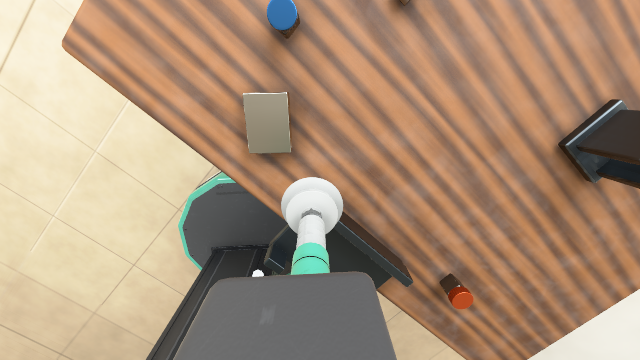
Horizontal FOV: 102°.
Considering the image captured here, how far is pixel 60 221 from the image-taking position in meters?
1.332

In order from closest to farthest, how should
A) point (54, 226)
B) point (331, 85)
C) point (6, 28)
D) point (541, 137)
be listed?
point (331, 85)
point (541, 137)
point (6, 28)
point (54, 226)

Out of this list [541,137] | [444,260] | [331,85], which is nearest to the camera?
[331,85]

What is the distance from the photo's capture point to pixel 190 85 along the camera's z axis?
0.401 metres

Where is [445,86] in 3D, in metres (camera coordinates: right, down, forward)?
(0.196, -0.146, 0.408)

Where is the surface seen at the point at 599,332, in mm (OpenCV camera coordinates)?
(1480, 808, 1384)

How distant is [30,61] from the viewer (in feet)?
3.563

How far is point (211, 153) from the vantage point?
0.437 m

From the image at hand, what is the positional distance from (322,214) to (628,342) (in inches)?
80.12

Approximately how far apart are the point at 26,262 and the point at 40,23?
4.014ft

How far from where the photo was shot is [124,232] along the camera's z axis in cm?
136.0

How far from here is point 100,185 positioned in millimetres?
1272

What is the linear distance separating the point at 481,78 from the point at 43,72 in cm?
160.4

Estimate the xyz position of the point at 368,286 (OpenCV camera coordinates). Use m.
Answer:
(0.009, 0.019, 0.047)

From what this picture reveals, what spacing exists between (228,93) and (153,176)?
1088mm

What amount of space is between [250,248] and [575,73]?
107.8cm

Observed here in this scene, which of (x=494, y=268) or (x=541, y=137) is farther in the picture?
(x=494, y=268)

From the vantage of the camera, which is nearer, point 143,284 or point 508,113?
point 508,113

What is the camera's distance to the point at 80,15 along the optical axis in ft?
1.207

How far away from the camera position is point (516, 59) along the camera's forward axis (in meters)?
0.397

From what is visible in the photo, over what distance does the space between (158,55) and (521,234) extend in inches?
27.44

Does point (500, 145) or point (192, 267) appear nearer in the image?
point (500, 145)

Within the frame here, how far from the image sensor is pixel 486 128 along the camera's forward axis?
1.415 ft
